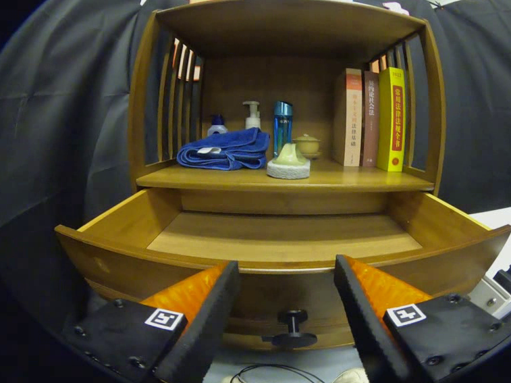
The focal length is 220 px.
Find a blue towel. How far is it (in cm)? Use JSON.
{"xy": [241, 144], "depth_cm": 45.5}
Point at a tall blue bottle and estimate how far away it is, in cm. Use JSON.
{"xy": [281, 107], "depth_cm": 59.6}
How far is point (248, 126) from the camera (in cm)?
63.1
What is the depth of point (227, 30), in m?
0.409
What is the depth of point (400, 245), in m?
0.350
